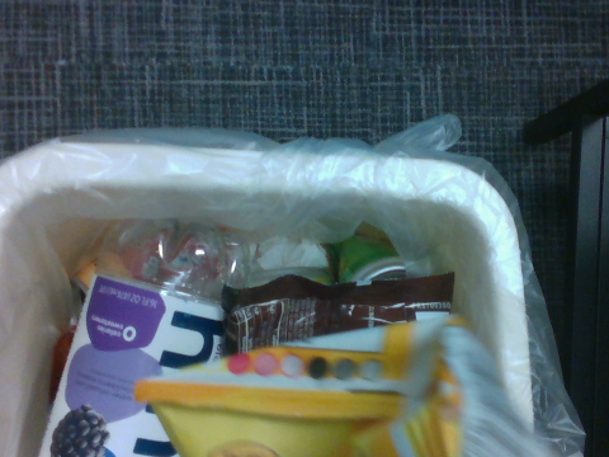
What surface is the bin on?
It is on a dark grey-blue woven-patterned carpet.
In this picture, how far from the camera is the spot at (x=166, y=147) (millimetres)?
277 millimeters.
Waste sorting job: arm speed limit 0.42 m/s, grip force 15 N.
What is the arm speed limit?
0.42 m/s
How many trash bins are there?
Just one
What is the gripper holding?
No gripper is visible, so it's unclear
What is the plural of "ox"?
Oxen
